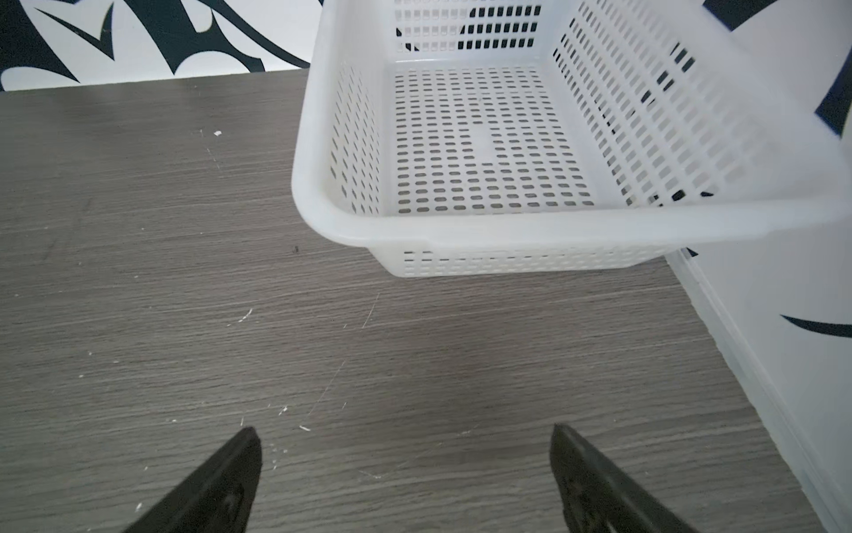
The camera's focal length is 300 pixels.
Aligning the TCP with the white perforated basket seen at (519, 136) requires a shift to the right.
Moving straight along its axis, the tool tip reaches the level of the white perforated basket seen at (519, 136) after 25.6 cm.
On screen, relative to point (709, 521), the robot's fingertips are higher.
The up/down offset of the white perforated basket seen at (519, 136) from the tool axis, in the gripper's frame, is 6.5 cm up.
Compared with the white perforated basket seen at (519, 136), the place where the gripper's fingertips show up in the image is lower.
